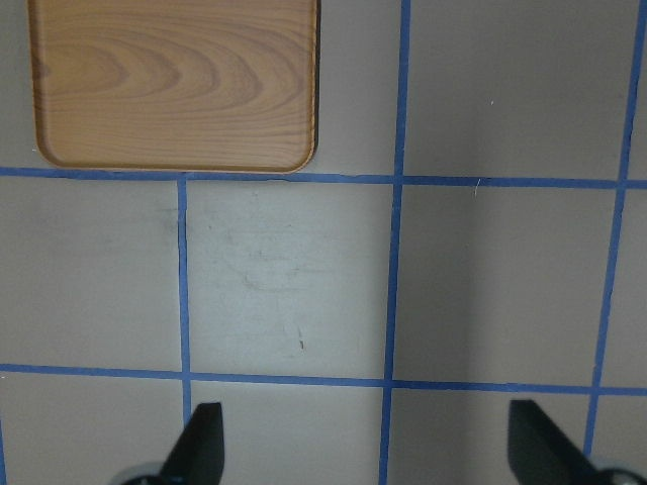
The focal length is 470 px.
<question>So how far away from us is the point at (270, 23) in this picture in millimeters? Answer in a sentence.</question>
<answer>It's 492 millimeters away.</answer>
<question>how far away is the point at (236, 321) from the point at (136, 258)
In millimeters, please. Tell me briefly.</question>
<answer>Roughly 135 millimeters in a straight line.</answer>
<question>The point at (236, 321) — depth in millimeters? Answer in a sentence.</question>
<answer>It's 547 millimeters away.</answer>
